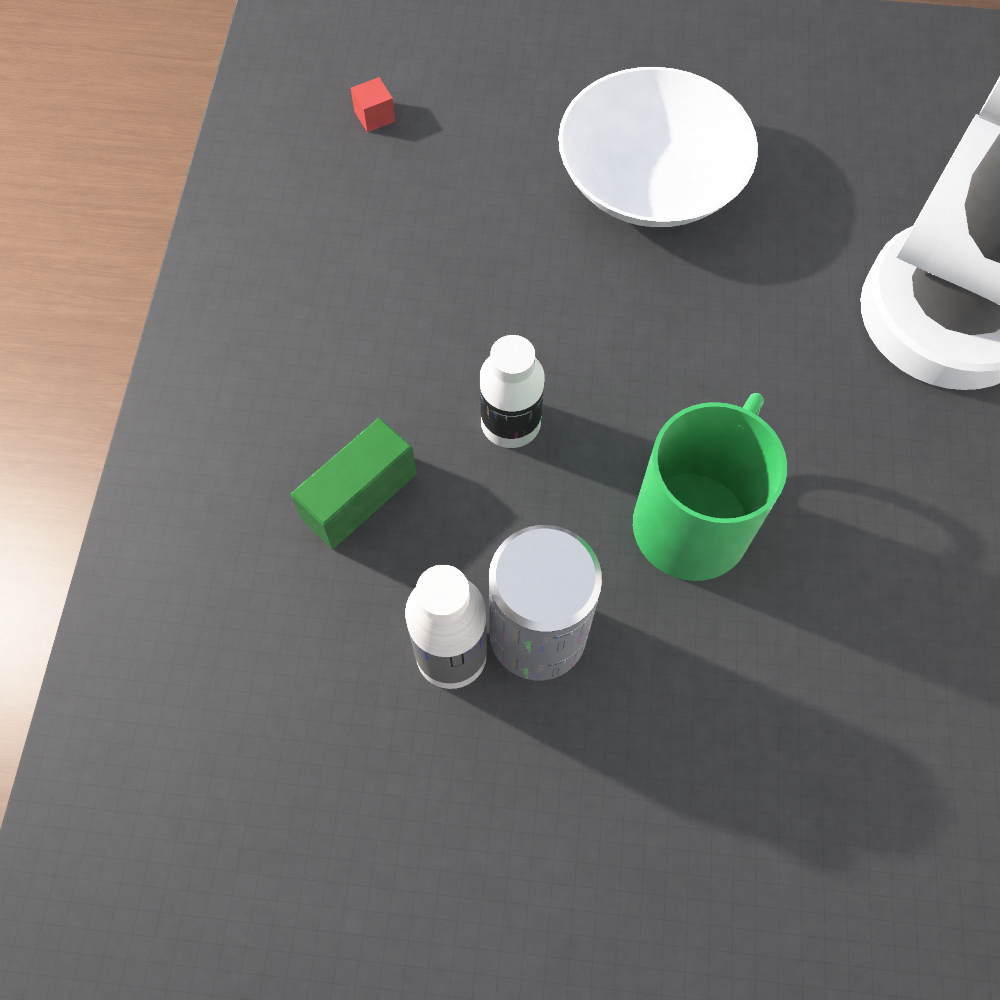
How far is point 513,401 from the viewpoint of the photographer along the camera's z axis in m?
0.719

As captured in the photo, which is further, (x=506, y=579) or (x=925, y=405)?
(x=925, y=405)

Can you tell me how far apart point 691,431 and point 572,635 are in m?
0.172

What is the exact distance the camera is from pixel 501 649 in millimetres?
678

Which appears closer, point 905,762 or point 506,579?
point 506,579

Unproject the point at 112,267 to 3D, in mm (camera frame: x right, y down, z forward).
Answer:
(-676, -406, 1837)

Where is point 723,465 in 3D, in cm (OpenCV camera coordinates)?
(15.8, -2.4, 74.2)

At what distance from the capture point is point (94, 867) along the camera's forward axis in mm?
661

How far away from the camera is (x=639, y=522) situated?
728 mm

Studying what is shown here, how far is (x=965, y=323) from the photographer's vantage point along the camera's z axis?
0.771 m

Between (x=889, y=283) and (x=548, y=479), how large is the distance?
0.988ft

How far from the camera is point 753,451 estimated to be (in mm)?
700

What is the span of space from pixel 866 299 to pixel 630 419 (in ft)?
0.687

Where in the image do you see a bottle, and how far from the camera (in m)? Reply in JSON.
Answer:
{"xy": [511, 393], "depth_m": 0.715}

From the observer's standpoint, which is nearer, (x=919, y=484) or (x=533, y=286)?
(x=919, y=484)

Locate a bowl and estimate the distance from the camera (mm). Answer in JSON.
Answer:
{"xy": [657, 146], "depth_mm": 892}

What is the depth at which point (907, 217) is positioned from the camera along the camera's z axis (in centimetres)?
86.8

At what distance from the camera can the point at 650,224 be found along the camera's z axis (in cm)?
81.8

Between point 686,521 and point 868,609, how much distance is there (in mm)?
171
